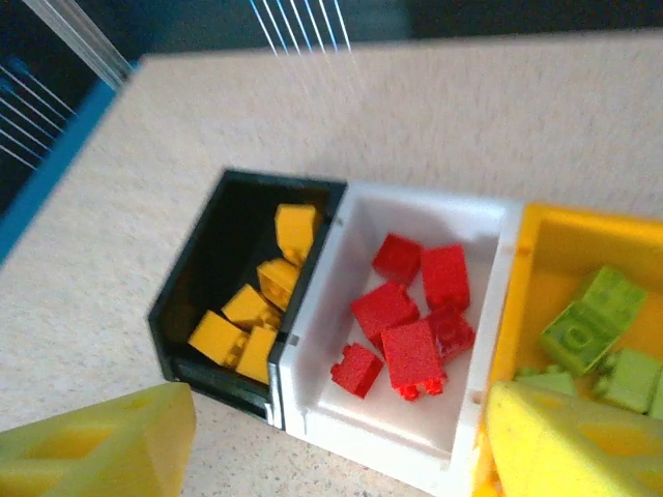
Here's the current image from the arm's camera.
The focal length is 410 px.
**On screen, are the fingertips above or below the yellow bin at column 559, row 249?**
Below.

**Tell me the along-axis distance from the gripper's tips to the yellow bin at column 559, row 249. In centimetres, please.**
16.7 cm.

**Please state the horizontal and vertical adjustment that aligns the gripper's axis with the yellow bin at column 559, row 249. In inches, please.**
5.7 in right; 1.6 in down.

